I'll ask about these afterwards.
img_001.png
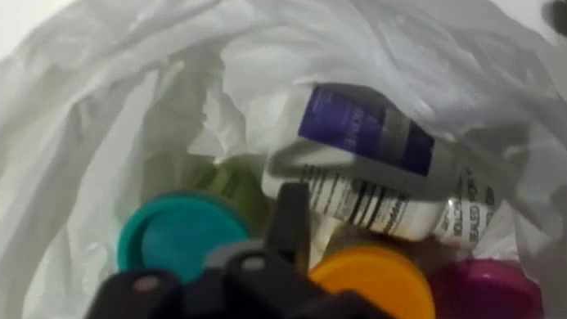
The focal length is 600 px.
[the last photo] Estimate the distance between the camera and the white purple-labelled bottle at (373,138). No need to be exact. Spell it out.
Twenty-one centimetres.
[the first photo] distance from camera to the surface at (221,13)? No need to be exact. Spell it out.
Eighteen centimetres.
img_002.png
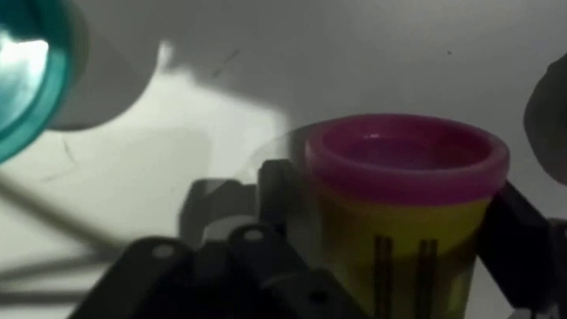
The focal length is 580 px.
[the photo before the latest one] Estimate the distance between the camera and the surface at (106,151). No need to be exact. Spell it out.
Twenty-one centimetres.
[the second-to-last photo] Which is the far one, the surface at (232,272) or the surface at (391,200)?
The surface at (391,200).
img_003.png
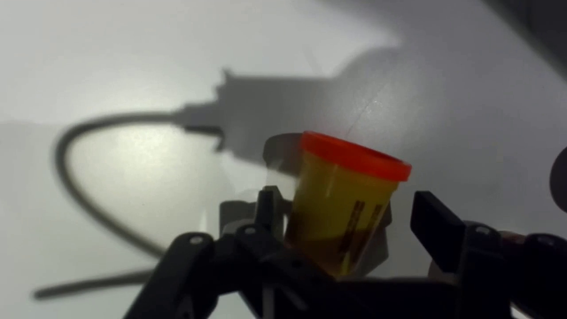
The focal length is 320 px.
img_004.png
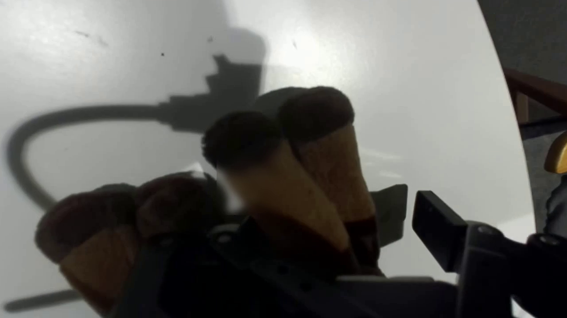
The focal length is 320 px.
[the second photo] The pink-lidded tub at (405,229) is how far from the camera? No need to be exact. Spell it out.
Thirteen centimetres.
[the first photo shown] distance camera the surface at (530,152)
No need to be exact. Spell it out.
Eighteen centimetres.
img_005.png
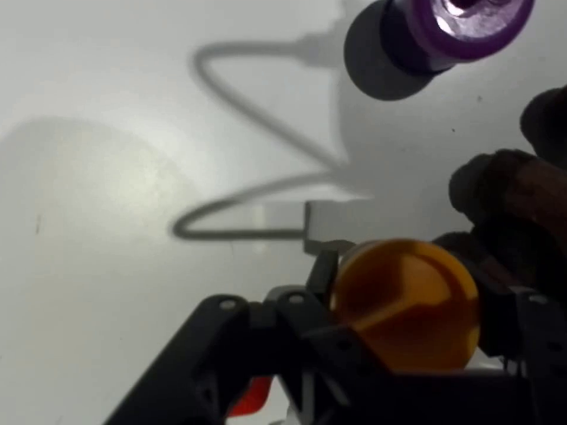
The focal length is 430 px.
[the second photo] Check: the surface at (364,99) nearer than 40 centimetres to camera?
Yep.
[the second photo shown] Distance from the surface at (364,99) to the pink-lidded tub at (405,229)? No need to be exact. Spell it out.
Five centimetres.
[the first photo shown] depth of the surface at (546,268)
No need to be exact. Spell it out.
Twenty-two centimetres.
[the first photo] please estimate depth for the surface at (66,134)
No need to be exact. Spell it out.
Twenty centimetres.
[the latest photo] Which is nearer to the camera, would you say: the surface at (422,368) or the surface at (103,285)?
The surface at (422,368).
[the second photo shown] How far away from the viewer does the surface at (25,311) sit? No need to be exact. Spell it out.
Eighteen centimetres.
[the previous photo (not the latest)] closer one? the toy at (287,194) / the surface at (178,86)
The toy at (287,194).
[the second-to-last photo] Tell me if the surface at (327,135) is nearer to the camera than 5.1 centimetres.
Nope.
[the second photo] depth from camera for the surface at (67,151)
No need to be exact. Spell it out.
Seventeen centimetres.
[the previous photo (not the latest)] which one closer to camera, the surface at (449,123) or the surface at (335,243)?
The surface at (335,243).
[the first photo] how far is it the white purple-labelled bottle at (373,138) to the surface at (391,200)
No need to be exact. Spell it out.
Two centimetres.
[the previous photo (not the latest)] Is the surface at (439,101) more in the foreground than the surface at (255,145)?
Nope.
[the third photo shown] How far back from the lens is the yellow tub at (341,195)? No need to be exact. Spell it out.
Thirteen centimetres.
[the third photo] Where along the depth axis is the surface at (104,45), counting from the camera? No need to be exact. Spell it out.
Fifteen centimetres.
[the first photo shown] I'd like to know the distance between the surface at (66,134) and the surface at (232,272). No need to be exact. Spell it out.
Ten centimetres.
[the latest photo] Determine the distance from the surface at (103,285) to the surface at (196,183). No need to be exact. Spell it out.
Eight centimetres.
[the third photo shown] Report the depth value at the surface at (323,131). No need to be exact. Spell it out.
Eighteen centimetres.
